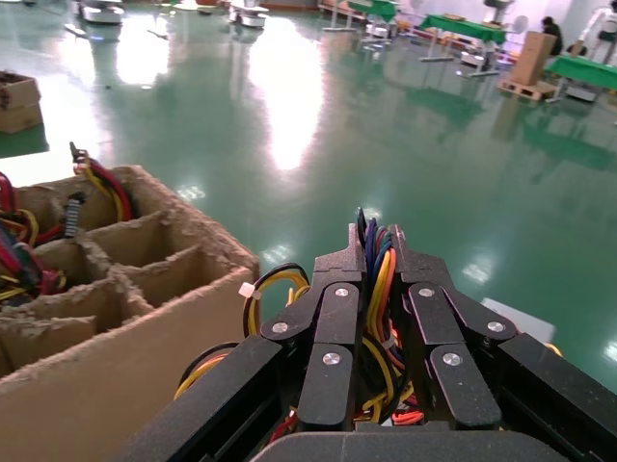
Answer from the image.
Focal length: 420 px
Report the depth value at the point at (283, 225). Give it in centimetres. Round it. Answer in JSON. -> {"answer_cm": 238}
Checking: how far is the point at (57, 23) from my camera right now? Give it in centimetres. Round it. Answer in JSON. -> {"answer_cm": 507}
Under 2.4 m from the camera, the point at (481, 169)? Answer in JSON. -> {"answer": false}
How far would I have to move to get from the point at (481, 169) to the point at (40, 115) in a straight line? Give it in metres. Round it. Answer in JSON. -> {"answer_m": 3.26}
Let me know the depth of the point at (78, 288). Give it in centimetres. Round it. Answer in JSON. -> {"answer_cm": 40}
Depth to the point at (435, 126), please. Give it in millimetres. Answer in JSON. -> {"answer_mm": 4230}
